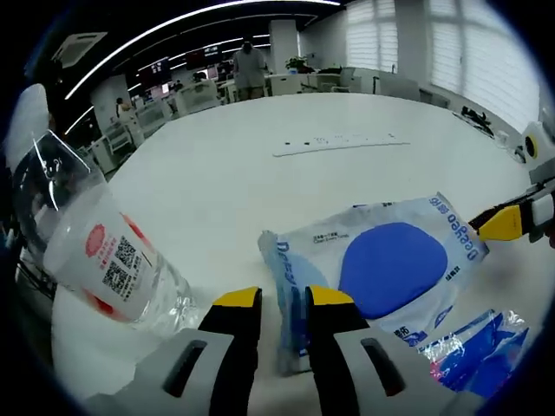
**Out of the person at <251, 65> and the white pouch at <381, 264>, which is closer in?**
The white pouch.

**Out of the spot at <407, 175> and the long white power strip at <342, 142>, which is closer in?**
The spot at <407, 175>.

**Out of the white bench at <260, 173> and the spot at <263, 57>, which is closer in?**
The white bench at <260, 173>.

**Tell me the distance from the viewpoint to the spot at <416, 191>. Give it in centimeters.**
Around 20 centimeters.

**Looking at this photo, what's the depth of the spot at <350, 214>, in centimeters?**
Around 16 centimeters.

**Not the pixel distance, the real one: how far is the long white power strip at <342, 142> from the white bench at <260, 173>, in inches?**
Around 6 inches.

